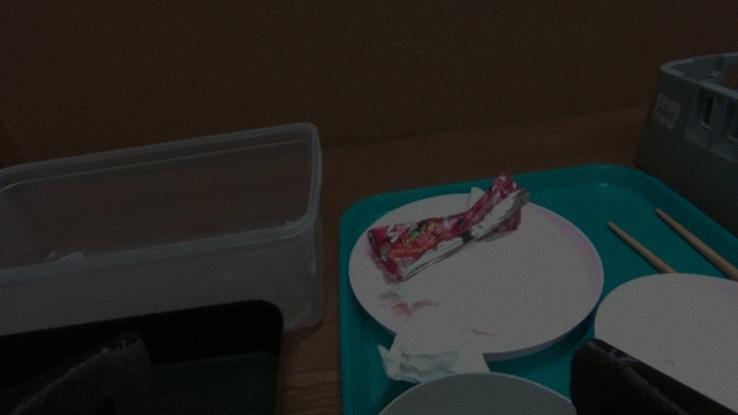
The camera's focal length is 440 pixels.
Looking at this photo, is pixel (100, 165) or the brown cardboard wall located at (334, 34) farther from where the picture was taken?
brown cardboard wall located at (334, 34)
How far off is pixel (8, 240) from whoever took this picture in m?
0.403
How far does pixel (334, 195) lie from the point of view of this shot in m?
0.502
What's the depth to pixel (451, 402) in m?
0.220
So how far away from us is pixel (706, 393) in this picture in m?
0.241
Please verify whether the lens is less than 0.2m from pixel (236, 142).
No.
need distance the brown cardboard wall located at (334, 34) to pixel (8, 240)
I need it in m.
0.407
